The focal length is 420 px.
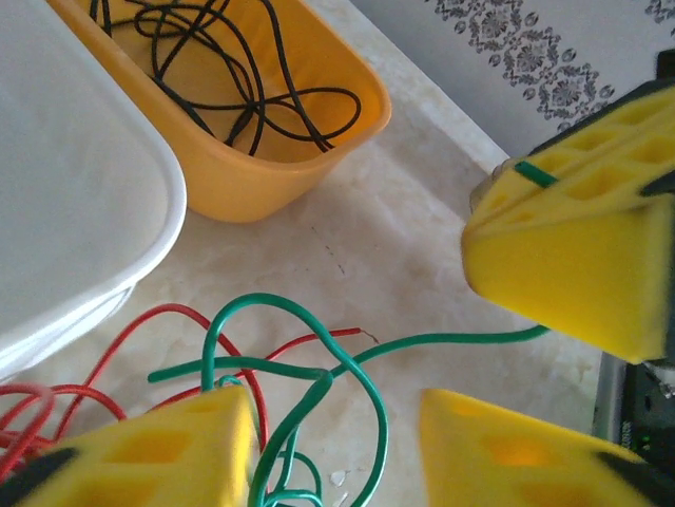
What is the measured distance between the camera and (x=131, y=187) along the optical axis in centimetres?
18.1

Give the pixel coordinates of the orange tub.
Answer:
(313, 151)

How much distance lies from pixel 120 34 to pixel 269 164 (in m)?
0.177

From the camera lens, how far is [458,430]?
7.4cm

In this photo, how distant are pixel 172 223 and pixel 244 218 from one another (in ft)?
0.274

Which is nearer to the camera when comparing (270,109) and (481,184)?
(270,109)

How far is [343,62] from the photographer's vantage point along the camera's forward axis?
0.291 meters

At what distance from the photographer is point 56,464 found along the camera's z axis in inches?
2.40

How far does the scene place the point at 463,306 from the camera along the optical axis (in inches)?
12.04

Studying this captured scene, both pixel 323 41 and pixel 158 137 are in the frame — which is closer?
pixel 158 137

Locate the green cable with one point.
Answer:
(443, 341)

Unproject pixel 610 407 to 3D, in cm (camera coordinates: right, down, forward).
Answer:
(21.6, 11.6, 31.7)

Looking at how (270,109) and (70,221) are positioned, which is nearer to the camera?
(70,221)

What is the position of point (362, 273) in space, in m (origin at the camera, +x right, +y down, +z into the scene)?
(0.021, 0.011, 0.275)

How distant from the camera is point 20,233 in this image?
182 millimetres

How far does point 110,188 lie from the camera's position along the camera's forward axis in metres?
0.194

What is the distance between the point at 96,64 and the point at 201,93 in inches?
4.68

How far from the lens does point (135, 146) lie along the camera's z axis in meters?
0.169

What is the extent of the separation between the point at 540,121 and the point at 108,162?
0.505m
